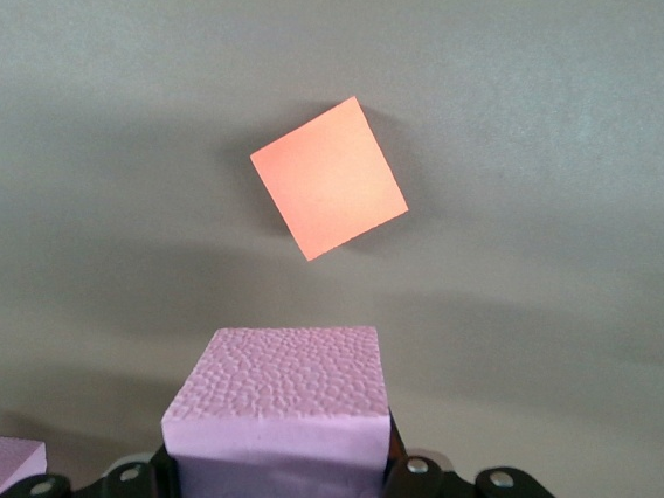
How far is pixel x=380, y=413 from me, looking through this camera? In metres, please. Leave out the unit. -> 0.122
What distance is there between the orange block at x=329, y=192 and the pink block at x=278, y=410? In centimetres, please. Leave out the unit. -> 12.9
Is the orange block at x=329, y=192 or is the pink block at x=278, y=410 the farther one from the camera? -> orange block
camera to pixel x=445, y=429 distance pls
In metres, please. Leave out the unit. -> 0.331
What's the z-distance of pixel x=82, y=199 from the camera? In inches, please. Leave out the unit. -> 11.5
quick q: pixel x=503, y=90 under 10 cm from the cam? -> no
